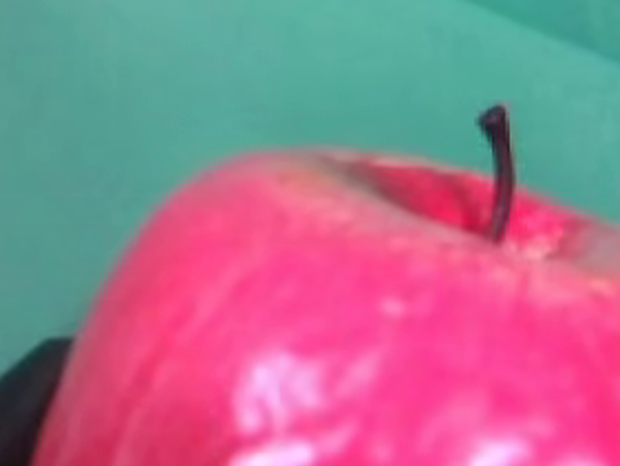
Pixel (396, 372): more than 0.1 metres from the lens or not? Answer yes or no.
No
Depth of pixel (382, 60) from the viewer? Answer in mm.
Approx. 157 millimetres
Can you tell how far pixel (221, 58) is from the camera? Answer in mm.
Approx. 160 millimetres
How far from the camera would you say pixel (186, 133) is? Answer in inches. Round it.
Approx. 6 inches
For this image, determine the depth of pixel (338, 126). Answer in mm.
Approx. 159 millimetres
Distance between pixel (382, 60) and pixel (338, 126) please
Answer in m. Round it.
Approx. 0.01 metres
